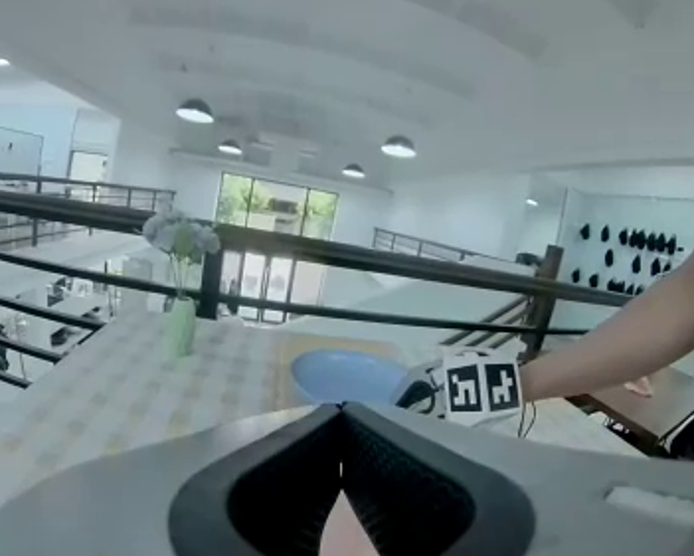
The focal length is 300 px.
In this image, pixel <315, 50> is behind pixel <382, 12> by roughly 0.73 m.
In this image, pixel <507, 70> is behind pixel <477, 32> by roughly 0.46 m.
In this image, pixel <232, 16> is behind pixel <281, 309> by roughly 1.69 m.
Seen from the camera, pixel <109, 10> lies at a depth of 2.15 m.
